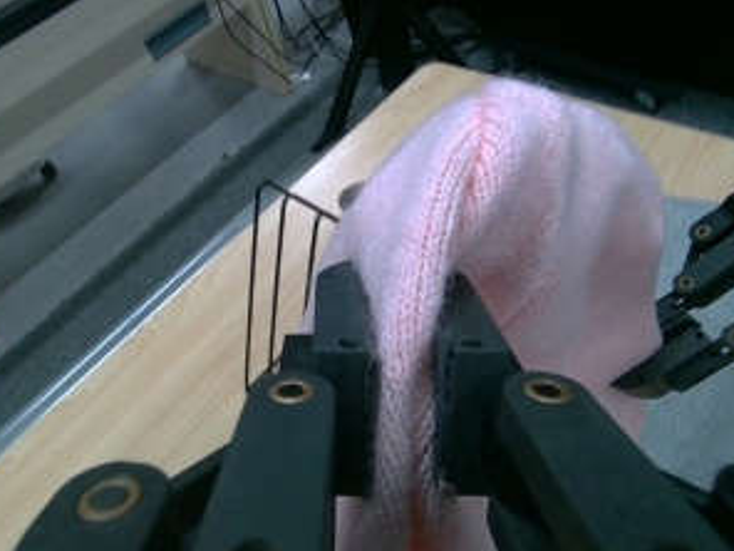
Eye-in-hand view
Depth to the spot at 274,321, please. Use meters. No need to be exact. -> 0.48 m.
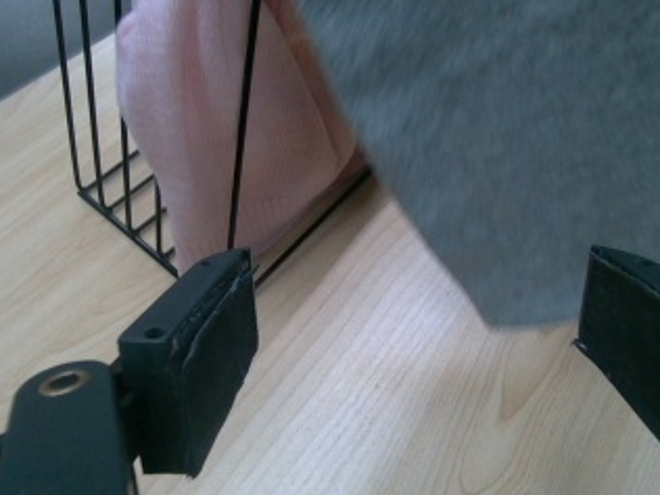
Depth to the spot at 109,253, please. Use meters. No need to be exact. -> 0.32 m.
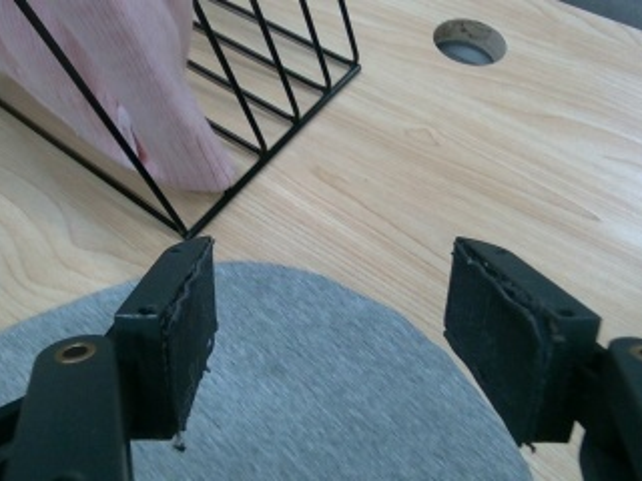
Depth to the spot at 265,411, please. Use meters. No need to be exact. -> 0.17 m.
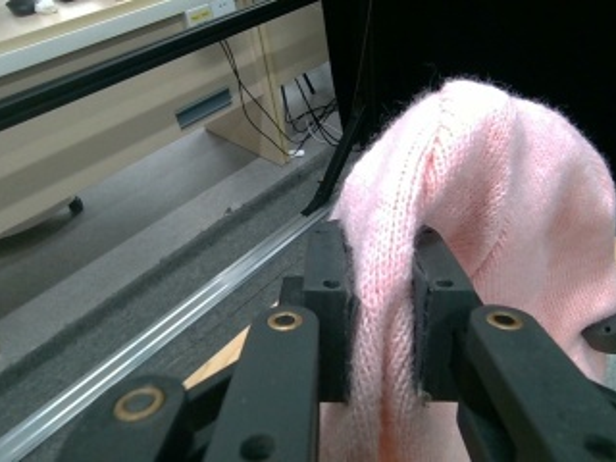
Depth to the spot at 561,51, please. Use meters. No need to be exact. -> 1.10 m.
